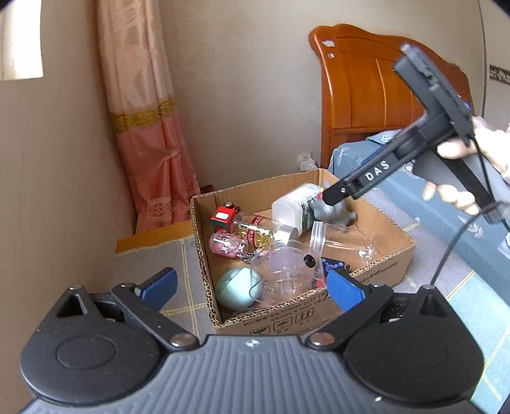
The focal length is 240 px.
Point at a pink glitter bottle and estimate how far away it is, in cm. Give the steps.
Pixel: (224, 246)
Edge pixels: (209, 239), (245, 250)
Size in the image = sqrt((245 - 209)^2 + (250 - 239)^2) = 38 px
True size: about 5.4 cm
Distance from the camera = focal length * true size / size in the image = 240 * 5.4 / 38 = 34.1 cm
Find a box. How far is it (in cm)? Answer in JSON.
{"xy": [376, 271], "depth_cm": 22.6}
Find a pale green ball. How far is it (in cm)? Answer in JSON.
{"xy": [237, 288], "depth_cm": 26.5}
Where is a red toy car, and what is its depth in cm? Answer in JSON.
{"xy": [222, 218], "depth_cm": 34.2}
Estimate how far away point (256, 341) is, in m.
0.056
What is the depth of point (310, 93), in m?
1.080
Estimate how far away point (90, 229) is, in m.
0.410
